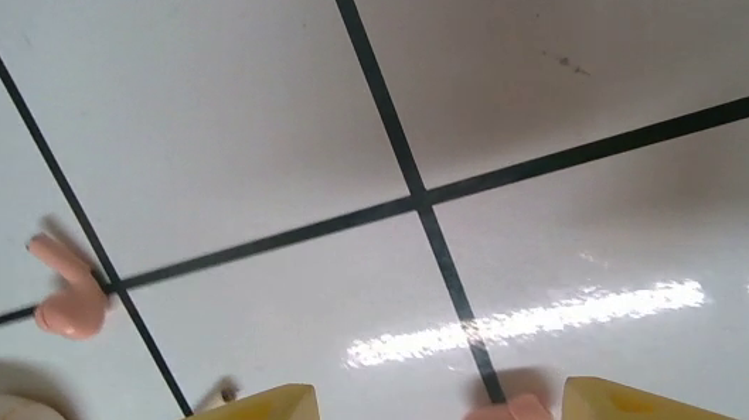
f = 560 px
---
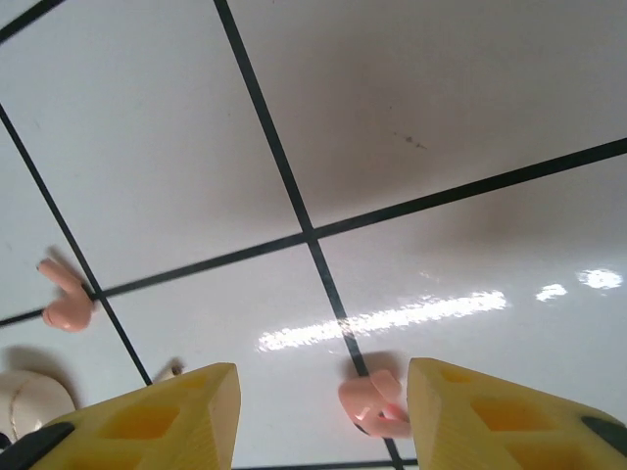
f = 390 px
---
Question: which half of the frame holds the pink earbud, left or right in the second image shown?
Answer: left

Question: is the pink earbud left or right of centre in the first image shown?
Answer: left

